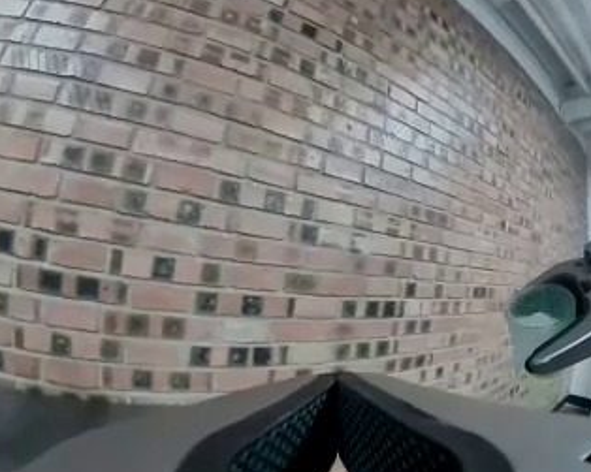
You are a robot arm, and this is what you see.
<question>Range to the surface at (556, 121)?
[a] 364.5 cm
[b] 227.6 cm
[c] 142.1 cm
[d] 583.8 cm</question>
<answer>c</answer>
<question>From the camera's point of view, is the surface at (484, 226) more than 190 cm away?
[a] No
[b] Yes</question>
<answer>a</answer>
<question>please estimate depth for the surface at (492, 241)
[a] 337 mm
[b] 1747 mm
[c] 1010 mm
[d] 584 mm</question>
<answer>c</answer>
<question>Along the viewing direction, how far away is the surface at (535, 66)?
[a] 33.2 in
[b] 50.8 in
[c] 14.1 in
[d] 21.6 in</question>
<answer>b</answer>
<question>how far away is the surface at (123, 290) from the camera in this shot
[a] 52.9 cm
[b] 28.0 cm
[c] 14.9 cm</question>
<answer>a</answer>
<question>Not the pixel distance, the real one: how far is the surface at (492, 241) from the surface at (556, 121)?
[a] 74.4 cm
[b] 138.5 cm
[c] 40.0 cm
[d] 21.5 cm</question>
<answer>b</answer>
